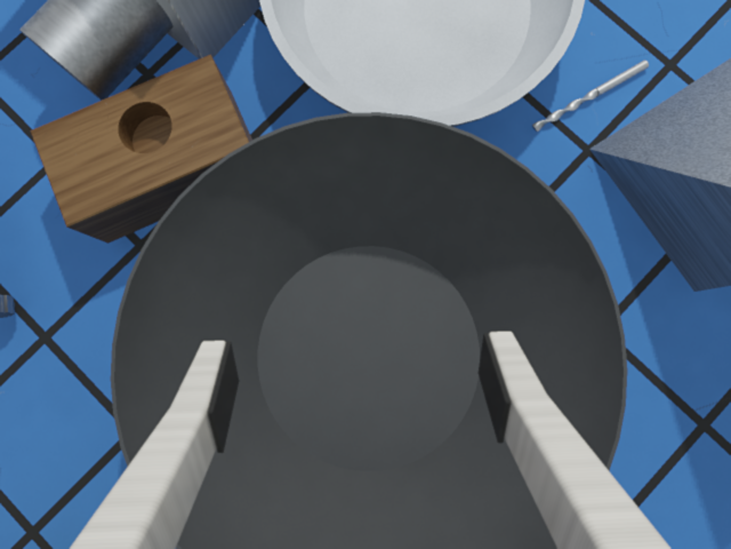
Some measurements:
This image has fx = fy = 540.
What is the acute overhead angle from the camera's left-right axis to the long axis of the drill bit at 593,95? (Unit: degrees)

Approx. 30 deg

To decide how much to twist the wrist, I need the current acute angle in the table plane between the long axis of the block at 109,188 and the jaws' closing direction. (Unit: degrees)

Approx. 22 deg

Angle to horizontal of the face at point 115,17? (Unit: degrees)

Approx. 43 deg

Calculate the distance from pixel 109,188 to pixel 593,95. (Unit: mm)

Approx. 182 millimetres

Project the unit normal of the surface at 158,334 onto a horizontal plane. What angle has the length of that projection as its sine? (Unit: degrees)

Approx. 55 deg

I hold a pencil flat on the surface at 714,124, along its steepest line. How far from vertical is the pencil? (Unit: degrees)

Approx. 36 deg

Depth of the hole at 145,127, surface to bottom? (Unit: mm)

Approx. 11 millimetres

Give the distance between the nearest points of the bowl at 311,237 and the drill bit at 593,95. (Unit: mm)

Approx. 50 millimetres

